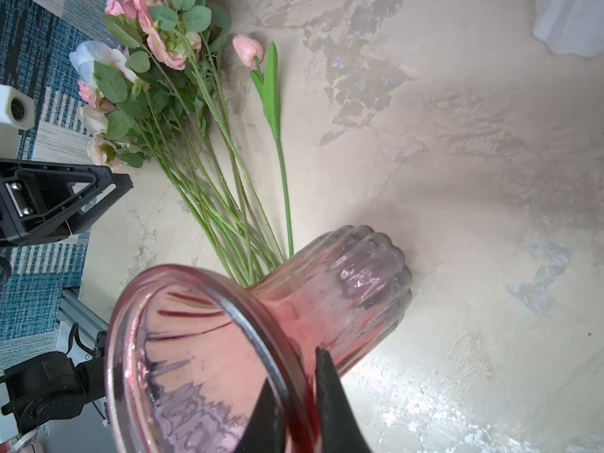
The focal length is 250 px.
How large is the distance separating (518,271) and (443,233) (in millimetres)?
63

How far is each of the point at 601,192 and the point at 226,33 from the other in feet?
1.66

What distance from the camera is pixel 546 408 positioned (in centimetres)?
20.4

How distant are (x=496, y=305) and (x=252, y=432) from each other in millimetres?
246

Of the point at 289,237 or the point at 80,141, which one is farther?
the point at 80,141

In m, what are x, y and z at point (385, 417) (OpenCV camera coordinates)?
(0.084, 0.180, 0.259)

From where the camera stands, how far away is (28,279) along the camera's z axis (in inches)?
23.18

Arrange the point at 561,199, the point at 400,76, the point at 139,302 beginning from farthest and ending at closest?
the point at 400,76, the point at 561,199, the point at 139,302

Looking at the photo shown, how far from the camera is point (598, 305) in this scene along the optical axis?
195 mm

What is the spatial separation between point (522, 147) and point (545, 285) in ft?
0.37

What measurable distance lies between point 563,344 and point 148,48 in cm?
58.2

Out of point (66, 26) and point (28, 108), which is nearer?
point (28, 108)

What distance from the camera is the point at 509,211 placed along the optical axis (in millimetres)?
226

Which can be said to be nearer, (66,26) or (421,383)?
(421,383)

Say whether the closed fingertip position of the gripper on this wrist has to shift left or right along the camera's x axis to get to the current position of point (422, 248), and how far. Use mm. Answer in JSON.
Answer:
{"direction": "right", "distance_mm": 121}

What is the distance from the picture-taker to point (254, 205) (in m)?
0.37

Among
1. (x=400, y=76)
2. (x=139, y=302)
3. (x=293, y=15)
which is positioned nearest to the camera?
(x=139, y=302)

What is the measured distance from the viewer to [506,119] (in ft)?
0.76

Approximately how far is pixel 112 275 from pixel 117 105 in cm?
32.1

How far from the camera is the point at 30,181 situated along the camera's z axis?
226mm

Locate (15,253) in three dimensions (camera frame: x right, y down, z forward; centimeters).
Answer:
(-63.8, 5.5, 56.3)

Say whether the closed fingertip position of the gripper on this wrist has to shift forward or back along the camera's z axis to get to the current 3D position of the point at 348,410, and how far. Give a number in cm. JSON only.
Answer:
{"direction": "back", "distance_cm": 2.8}

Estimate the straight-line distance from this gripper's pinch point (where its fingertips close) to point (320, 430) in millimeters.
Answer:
25

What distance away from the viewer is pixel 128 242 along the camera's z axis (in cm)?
51.8

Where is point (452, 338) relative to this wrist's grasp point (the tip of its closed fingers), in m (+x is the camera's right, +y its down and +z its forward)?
(0.139, 0.047, 0.142)

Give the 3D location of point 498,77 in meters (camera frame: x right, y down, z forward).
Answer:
(0.184, -0.130, 0.238)

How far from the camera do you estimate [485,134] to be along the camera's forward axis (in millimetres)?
239
